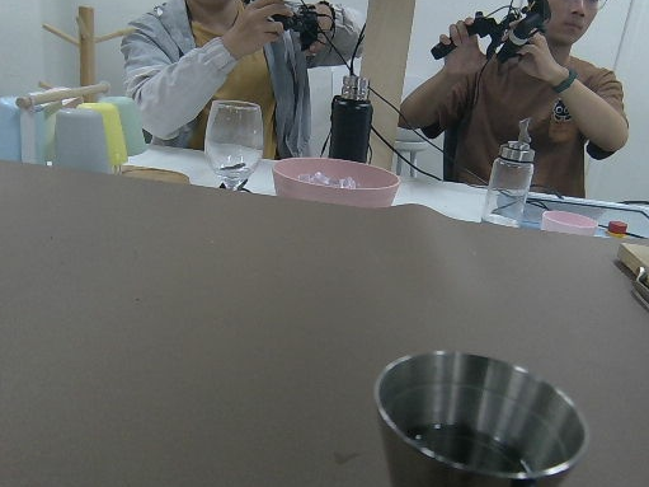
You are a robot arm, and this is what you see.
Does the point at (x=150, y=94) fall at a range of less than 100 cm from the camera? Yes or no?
no
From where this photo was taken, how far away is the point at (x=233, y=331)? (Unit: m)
0.39 m from the camera.
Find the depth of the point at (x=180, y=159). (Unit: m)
About 1.32 m.
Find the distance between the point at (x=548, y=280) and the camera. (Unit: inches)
The point at (x=548, y=280) sits about 22 in away.
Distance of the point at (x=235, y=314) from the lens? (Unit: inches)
16 in.
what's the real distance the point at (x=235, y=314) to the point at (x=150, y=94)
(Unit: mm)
Best guess: 1070 mm.
